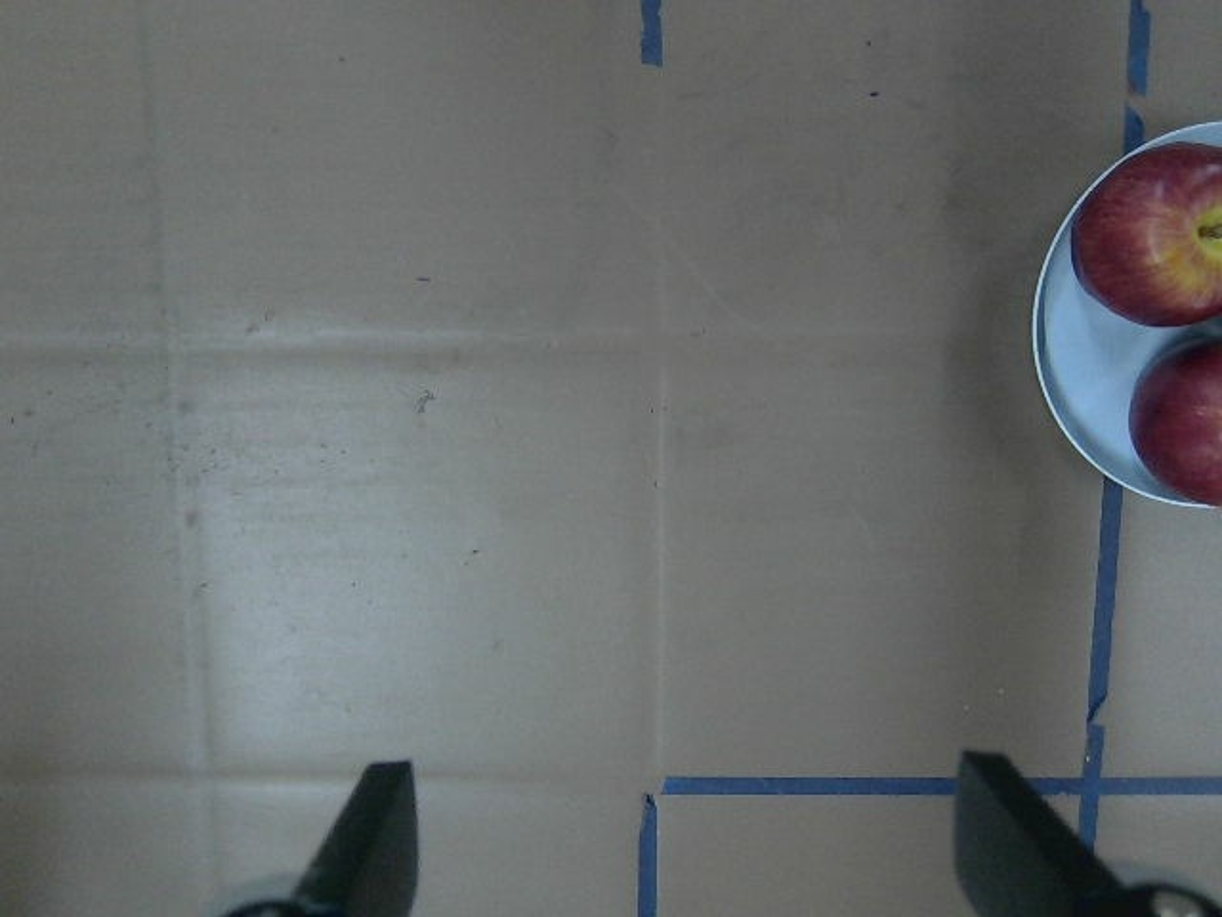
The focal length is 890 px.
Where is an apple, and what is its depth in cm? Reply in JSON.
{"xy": [1148, 228], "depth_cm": 36.5}
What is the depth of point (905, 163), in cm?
43.1
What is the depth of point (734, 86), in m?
0.428
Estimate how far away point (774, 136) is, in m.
0.431
